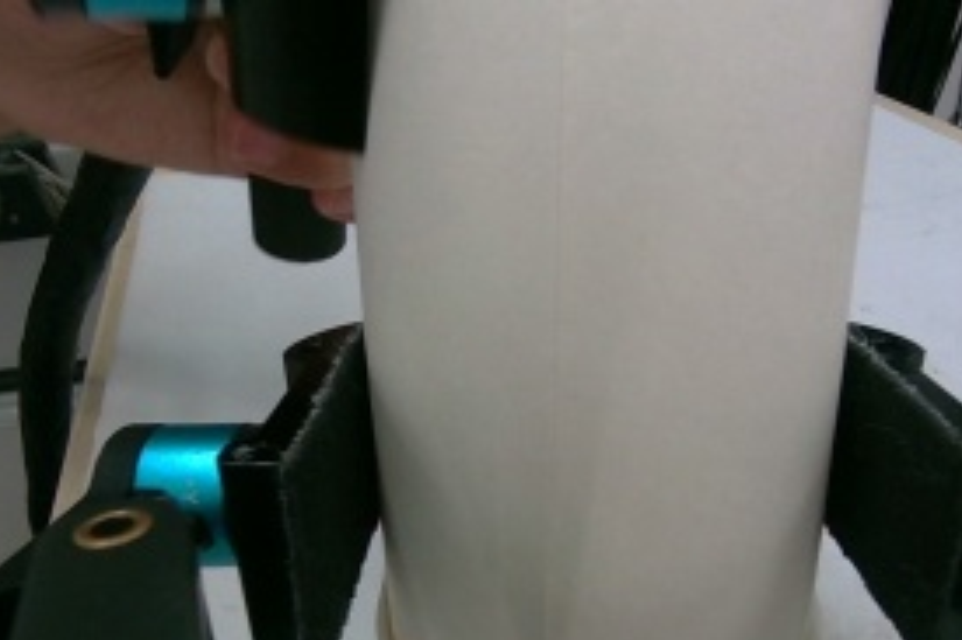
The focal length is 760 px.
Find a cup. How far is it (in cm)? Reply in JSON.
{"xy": [589, 351], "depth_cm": 7.3}
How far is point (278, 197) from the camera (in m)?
0.18
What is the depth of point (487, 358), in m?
0.08
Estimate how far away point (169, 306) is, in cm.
33.8
